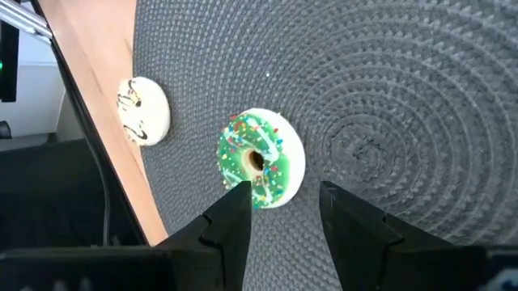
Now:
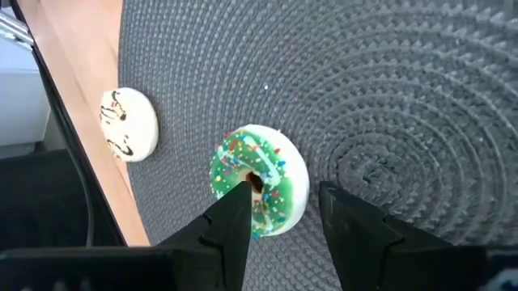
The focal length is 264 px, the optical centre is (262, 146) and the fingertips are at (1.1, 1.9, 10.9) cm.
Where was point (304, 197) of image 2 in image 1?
[300, 172]
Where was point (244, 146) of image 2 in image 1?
[247, 127]
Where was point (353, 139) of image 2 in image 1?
[344, 120]
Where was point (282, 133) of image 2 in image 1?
[281, 116]
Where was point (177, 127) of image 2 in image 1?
[187, 113]
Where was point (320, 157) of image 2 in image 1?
[316, 137]
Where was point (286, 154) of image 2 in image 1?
[284, 133]
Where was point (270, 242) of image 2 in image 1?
[271, 216]
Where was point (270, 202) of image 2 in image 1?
[270, 176]
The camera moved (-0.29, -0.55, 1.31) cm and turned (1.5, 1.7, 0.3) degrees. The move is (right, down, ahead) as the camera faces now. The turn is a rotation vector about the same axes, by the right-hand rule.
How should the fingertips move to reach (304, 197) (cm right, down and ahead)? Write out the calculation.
Match in image 1: (300, 172)
Lens distortion: small
With the camera's turn undone = (300, 172) rotated by (-1.5, -1.7, -0.3) degrees = (292, 179)
Disparity in y = 179 - 197 = -18 px
Pixels from centre = 179 - 146 = 33 px
Depth = (focal length * move down - pixels from centre * move ahead) / disparity = (264 * (-0.55) - 33 * 1.31) / (-18) = (-145.2 - 43.23) / (-18) = -188.43 / (-18) = 10.5 cm
Right of the camera = (x - centre x) * depth / focal length = (304 - 262) * 10.5 / 264 = 1.7 cm
Down from the camera = (y - centre y) * depth / focal length = (197 - 146) * 10.5 / 264 = 2.0 cm
Offset = (right, down, depth) - fingertips = (1.7, 2.0, 10.5) - (1.1, 1.9, 10.9) = (0.6, 0.1, -0.4) cm
Would closing now pinch that exact spot? yes
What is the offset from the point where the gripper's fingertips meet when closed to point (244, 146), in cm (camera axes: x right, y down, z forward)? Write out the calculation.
Match in image 1: (247, 127)
Lens distortion: small
With the camera's turn undone = (247, 127) rotated by (-1.5, -1.7, -0.3) degrees = (239, 134)
Disparity in y = 134 - 146 = -12 px
Pixels from centre = 134 - 146 = -12 px
Depth = (focal length * move down - pixels from centre * move ahead) / disparity = (264 * (-0.55) - (-12) * 1.31) / (-12) = (-145.2 - (-15.72)) / (-12) = -129.48 / (-12) = 10.8 cm
Right of the camera = (x - centre x) * depth / focal length = (244 - 262) * 10.8 / 264 = -0.7 cm
Down from the camera = (y - centre y) * depth / focal length = (146 - 146) * 10.8 / 264 = 0.0 cm
Offset = (right, down, depth) - fingertips = (-0.7, 0.0, 10.8) - (1.1, 1.9, 10.9) = (-1.8, -1.9, -0.1) cm
Would closing now pinch that exact spot? maybe
